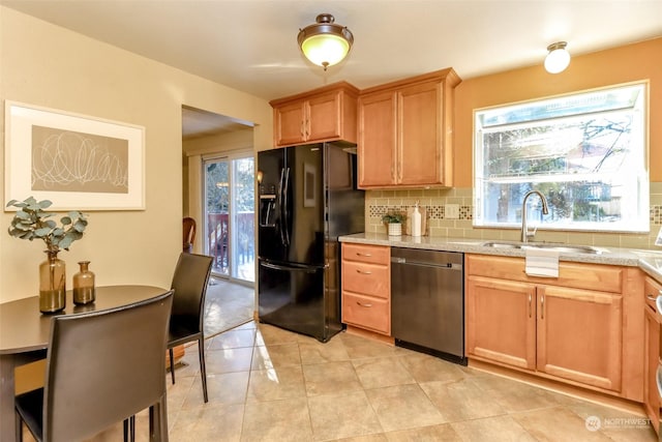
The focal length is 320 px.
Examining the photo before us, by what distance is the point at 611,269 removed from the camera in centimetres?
186

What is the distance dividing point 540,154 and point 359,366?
89.0 inches

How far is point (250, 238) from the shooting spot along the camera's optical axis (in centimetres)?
480

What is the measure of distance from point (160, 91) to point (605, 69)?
3347 mm

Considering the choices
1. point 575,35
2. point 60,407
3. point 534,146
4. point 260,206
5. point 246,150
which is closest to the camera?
point 60,407

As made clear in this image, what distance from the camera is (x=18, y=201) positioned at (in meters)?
1.85

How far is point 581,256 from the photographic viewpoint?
6.33ft

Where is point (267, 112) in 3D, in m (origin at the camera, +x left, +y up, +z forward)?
(0.69, 1.17, 3.43)

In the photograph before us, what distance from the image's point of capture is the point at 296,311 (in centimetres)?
306

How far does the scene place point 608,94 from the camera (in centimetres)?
236

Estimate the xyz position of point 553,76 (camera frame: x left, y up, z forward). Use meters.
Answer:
(-1.74, 1.13, 2.49)

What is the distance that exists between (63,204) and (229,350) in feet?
5.34

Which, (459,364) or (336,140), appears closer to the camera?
(459,364)

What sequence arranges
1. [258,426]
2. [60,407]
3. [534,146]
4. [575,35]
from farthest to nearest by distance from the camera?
[534,146]
[575,35]
[258,426]
[60,407]

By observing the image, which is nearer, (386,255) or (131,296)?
(131,296)

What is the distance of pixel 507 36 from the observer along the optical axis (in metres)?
2.14

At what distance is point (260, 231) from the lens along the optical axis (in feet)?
10.8

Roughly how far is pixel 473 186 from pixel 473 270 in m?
0.89

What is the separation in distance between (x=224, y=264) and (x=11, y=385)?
3.98 meters

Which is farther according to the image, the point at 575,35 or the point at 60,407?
the point at 575,35

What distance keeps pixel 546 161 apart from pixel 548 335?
1.39m

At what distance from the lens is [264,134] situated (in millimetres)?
3400

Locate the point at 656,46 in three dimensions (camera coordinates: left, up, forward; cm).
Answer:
(-221, 119, 217)
